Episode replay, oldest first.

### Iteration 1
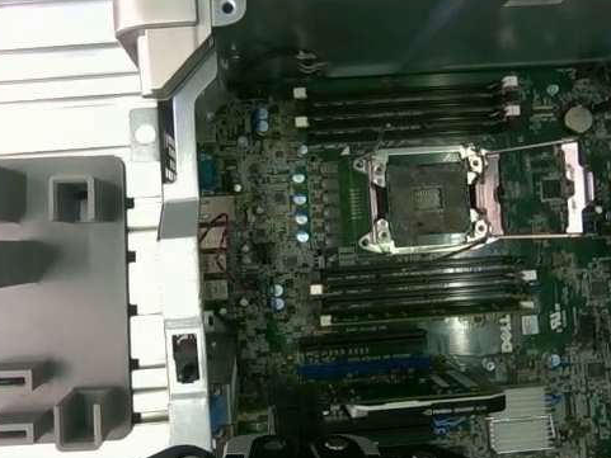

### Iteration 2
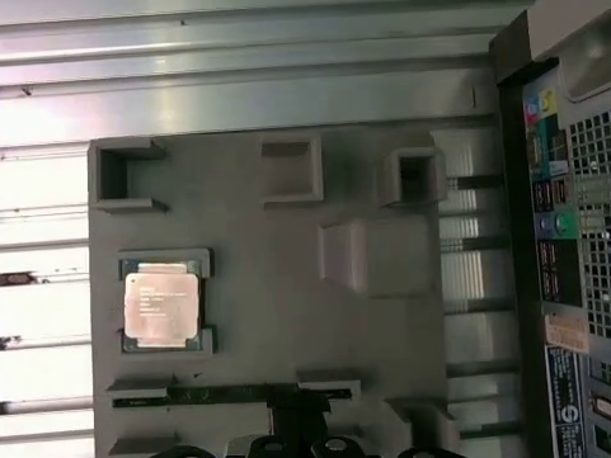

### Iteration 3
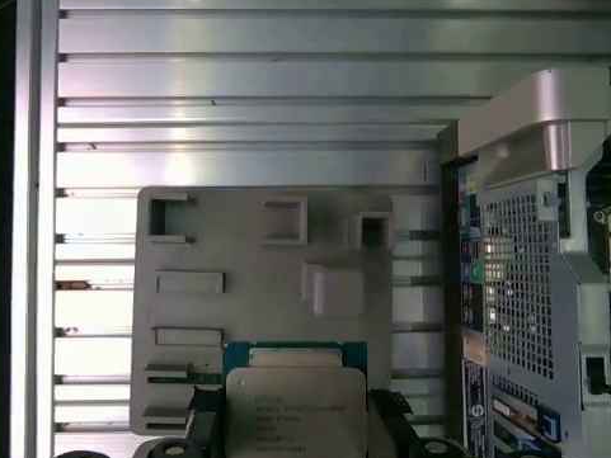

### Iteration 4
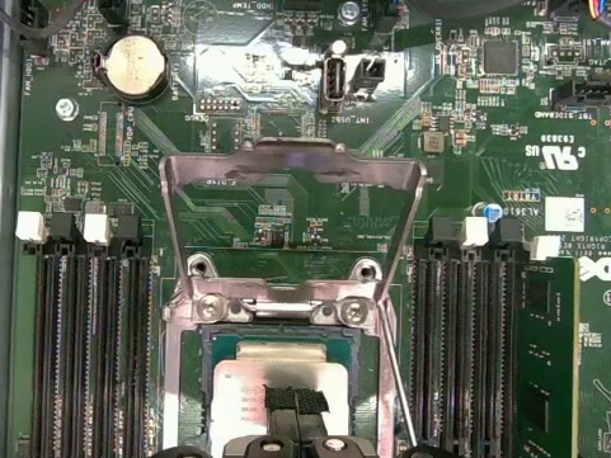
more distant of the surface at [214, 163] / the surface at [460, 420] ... the surface at [460, 420]
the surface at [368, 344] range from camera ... 16.8 cm
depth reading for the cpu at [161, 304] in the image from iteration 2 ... 29.0 cm
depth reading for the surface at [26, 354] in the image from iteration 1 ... 35.1 cm
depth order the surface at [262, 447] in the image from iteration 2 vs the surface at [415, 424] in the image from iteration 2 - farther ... the surface at [415, 424] in the image from iteration 2
